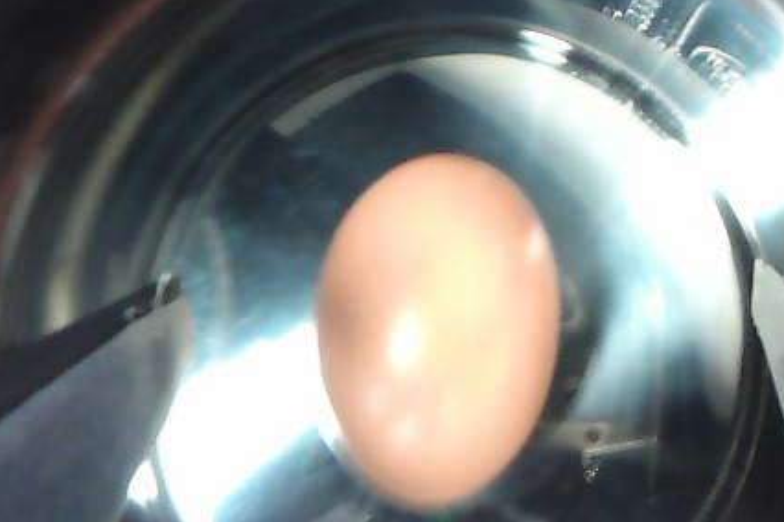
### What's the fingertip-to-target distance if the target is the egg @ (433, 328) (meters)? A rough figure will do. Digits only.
0.01

